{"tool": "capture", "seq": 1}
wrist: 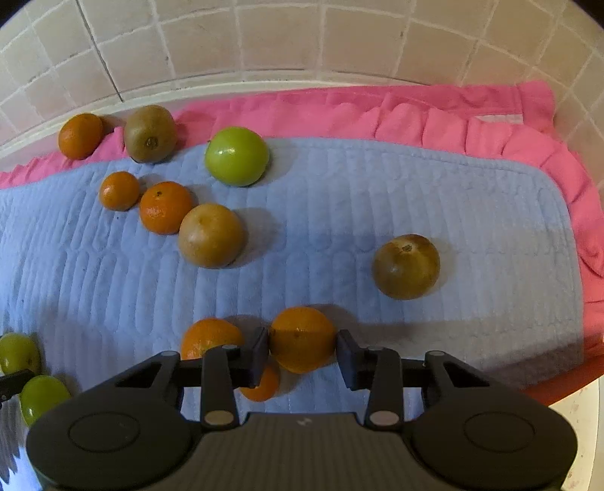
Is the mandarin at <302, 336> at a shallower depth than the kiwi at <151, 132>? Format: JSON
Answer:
{"result": true}
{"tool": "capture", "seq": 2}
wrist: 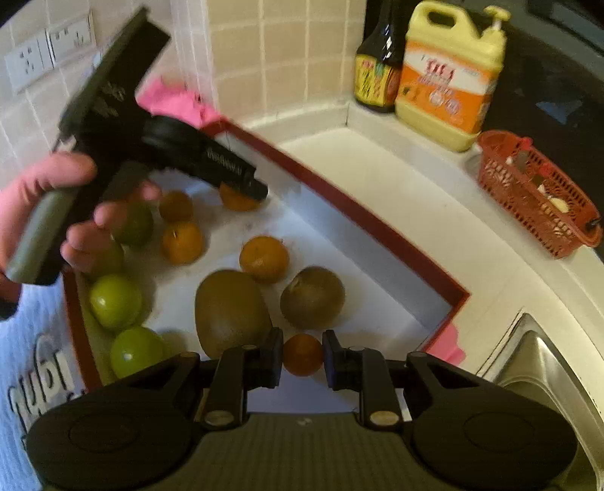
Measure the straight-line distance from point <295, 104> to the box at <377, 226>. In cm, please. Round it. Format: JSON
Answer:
{"result_cm": 33}
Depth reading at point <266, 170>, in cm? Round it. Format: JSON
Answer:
{"result_cm": 27}
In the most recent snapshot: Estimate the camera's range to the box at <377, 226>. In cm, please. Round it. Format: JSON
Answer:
{"result_cm": 18}
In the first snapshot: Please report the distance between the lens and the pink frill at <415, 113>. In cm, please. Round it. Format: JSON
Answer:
{"result_cm": 22}
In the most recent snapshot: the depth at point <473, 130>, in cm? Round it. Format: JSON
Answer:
{"result_cm": 32}
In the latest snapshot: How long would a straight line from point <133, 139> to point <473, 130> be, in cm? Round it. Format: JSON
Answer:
{"result_cm": 42}
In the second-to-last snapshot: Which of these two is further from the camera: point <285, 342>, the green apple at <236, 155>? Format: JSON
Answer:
{"result": "green apple at <236, 155>"}
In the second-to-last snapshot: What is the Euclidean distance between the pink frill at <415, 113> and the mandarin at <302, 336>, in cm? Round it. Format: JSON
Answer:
{"result_cm": 22}
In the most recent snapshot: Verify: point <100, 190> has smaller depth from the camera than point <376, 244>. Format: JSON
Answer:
{"result": true}
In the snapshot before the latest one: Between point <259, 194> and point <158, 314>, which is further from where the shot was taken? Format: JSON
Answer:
{"result": "point <259, 194>"}
